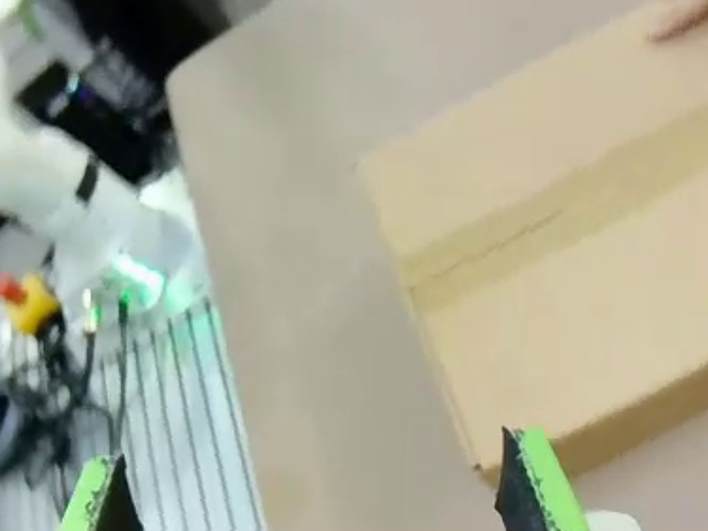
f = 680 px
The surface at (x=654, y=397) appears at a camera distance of 348 millimetres.
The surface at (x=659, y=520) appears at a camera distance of 397 millimetres.
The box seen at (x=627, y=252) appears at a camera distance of 382 millimetres.
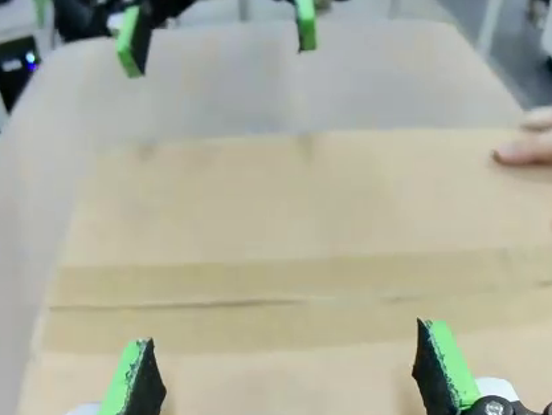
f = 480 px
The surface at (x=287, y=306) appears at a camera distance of 197 millimetres.
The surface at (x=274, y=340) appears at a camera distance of 185 millimetres.
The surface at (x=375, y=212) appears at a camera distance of 236 millimetres.
